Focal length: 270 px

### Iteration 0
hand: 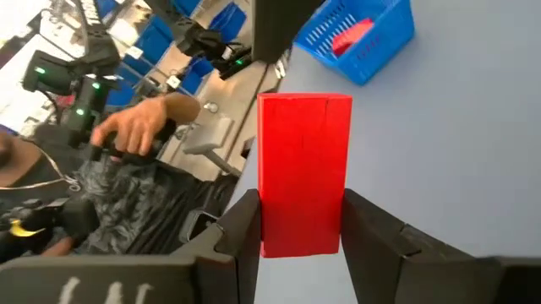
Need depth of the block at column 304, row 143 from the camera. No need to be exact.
10 cm

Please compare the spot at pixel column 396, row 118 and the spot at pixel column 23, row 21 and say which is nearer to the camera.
The spot at pixel column 396, row 118

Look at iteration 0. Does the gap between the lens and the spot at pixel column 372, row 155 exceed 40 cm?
No


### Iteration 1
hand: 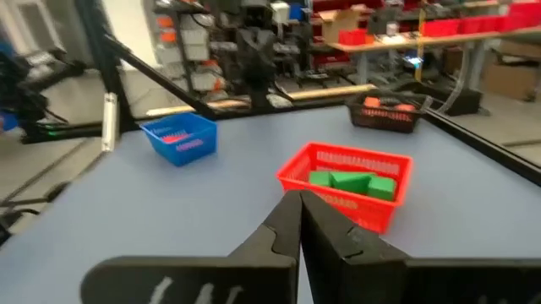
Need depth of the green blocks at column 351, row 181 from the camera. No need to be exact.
37 cm

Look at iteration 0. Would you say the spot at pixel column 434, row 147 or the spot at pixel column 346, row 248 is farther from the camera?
The spot at pixel column 434, row 147

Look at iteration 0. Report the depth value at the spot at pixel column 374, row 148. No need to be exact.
28 cm

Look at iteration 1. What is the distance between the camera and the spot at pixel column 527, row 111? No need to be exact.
258 cm

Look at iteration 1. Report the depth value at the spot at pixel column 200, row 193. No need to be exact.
43 cm

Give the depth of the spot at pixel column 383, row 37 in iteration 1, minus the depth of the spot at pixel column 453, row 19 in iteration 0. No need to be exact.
229 cm

